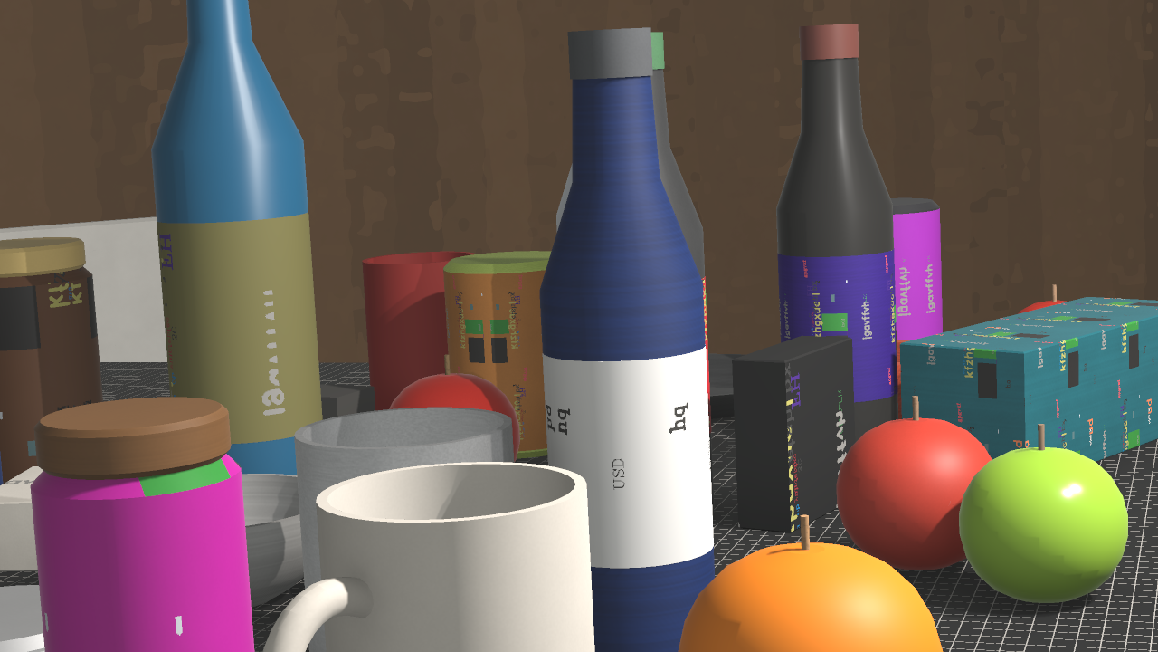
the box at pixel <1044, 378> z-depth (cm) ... 98.4
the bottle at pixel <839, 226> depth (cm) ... 100.0
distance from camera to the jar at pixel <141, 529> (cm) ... 58.6
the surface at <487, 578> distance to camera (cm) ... 50.3
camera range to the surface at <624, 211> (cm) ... 70.3
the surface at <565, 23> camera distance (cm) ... 413.0
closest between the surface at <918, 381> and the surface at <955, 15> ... surface at <918, 381>
